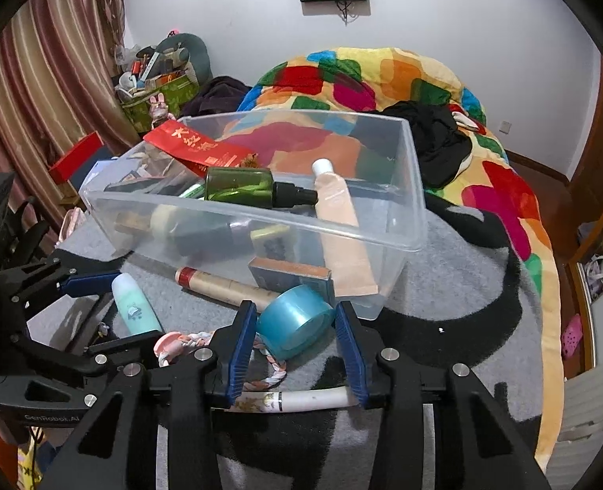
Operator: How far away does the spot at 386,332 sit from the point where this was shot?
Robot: 13.3 cm
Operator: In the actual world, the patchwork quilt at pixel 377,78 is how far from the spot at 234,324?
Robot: 80.5 cm
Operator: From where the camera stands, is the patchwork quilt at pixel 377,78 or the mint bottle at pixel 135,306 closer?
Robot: the mint bottle
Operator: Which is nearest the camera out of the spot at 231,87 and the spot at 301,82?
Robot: the spot at 301,82
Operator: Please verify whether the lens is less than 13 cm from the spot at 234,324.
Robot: yes
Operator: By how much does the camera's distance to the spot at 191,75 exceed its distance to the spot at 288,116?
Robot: 107.6 cm
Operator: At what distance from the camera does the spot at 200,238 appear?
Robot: 12.9 cm
